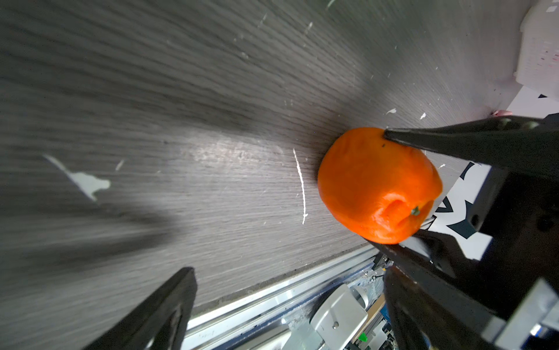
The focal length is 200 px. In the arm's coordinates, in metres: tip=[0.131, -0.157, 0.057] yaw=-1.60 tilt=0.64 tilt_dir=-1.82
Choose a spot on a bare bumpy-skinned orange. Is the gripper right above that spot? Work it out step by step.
Bare bumpy-skinned orange: at (379, 180)
Spot straight below the gripper: (241, 216)
Offset right in the image: about 0.062 m
Offset up in the image: about 0.030 m
Image right, in the arm's axes = (cos(yaw), sin(yaw)) = (cos(-1.60), sin(-1.60)) = (-0.029, -1.000)
Image up, in the arm's axes = (-sin(yaw), cos(yaw)) = (1.000, -0.029)
Move = offset right * image right + offset up * image up = 0.062 * (-0.029, -1.000) + 0.030 * (1.000, -0.029) = (0.028, -0.063) m
Goal = tip + move = (0.131, -0.157) + (0.028, -0.063) = (0.159, -0.220) m
Distance to move = sqrt(0.028^2 + (-0.063)^2) = 0.069 m
Lined up (within 0.02 m)? 0.069 >= 0.02, so no
